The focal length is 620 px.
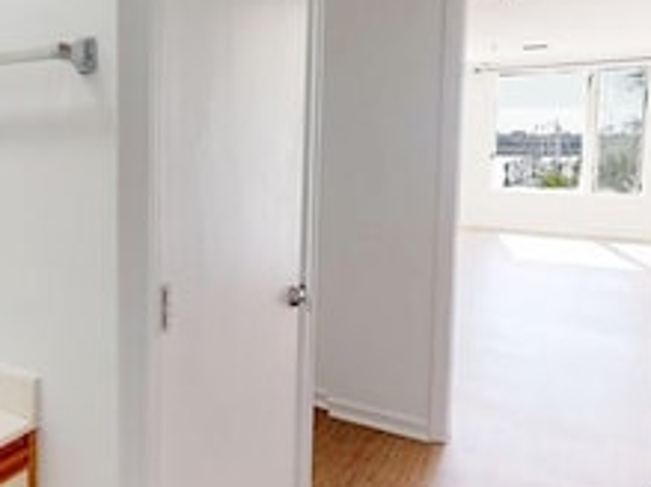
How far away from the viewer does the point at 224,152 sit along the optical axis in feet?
4.28

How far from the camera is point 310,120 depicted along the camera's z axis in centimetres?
184

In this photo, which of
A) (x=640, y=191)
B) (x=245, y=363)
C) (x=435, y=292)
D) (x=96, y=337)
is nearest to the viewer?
(x=96, y=337)

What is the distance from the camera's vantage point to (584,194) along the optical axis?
30.7 feet

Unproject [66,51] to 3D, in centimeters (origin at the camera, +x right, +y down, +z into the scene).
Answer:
(-43, -32, 93)

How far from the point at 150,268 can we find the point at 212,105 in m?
0.39

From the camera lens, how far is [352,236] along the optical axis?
307 centimetres

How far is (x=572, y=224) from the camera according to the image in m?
9.37

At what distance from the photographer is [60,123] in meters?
0.99

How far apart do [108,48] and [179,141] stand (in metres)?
0.23

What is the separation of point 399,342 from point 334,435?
51cm

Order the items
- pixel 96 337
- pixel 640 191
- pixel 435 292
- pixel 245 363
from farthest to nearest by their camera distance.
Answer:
1. pixel 640 191
2. pixel 435 292
3. pixel 245 363
4. pixel 96 337

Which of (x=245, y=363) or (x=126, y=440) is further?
(x=245, y=363)

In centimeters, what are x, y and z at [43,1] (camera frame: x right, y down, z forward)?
(-50, -43, 96)

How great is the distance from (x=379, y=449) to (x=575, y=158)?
7.38 metres

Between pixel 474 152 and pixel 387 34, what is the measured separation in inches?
271

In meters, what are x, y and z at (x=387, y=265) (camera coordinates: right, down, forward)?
(0.20, 0.08, 3.04)

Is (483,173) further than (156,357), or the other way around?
(483,173)

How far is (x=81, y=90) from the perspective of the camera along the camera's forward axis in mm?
964

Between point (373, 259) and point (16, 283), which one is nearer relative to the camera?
point (16, 283)

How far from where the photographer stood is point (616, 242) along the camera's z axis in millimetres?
9120

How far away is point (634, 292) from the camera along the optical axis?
6.30 metres

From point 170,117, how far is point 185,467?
2.28 ft
